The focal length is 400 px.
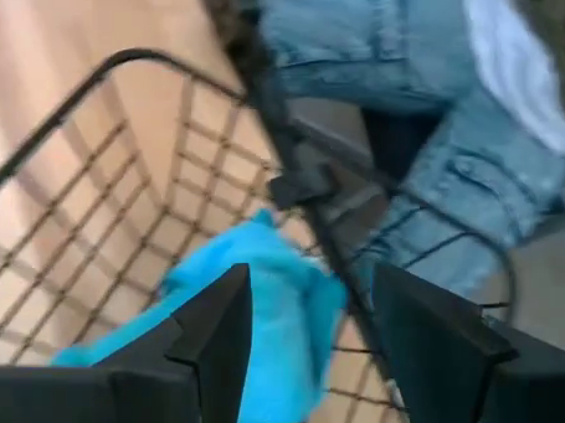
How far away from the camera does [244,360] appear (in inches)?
3.62

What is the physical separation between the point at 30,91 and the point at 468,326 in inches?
13.54

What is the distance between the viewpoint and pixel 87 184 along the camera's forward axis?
290mm

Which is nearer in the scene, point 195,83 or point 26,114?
point 26,114

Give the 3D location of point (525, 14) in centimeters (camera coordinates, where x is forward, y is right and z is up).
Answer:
(46.0, 27.5, 22.4)

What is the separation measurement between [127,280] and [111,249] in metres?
0.025

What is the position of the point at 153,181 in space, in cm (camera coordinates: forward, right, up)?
(30.5, -9.9, 2.3)

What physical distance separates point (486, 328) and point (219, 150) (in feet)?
0.937

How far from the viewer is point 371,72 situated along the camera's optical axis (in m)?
0.535

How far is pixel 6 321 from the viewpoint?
244 millimetres

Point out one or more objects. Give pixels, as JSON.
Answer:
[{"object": "blue cloth", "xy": [271, 314]}]

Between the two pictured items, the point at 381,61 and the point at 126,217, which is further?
the point at 381,61

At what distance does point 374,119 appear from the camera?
0.615 m

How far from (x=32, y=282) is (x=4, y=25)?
21.4 cm

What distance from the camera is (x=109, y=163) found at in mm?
300

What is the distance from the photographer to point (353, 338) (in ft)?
0.987

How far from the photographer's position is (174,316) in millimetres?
73

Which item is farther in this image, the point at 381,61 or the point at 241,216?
the point at 381,61
